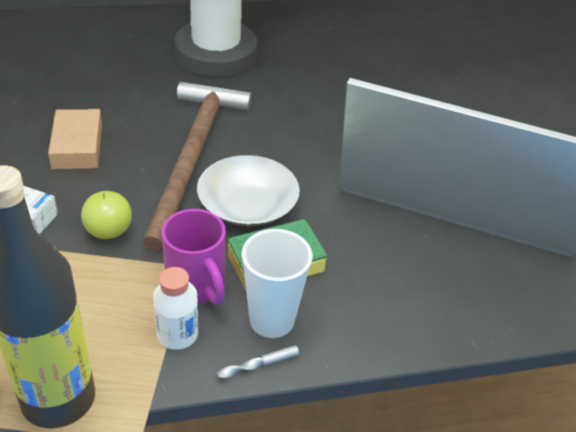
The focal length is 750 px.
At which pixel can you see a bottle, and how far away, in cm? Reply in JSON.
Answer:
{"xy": [175, 310], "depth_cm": 79.8}

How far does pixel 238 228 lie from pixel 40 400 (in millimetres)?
349

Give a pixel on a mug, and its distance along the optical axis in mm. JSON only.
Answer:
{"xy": [197, 264], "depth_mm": 843}

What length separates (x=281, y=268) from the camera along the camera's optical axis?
0.861 meters

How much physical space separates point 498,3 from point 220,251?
3.027ft

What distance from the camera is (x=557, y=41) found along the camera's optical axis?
1.391 m

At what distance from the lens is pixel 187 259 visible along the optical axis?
2.749 ft

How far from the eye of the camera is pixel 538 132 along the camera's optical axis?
83.5 cm

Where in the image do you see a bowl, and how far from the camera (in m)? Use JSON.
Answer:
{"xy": [247, 190], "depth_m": 1.035}

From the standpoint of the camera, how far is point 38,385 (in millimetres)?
712

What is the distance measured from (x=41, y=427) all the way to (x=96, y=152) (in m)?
0.412

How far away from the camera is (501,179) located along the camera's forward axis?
91.6 cm

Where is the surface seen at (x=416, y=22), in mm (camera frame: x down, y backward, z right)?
(-364, -1408, 241)

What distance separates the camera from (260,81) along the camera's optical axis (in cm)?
123.3

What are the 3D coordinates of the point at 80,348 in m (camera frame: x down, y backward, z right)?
(0.126, -0.720, -0.196)

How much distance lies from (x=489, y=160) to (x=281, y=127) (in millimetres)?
361

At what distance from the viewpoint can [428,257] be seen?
970 mm
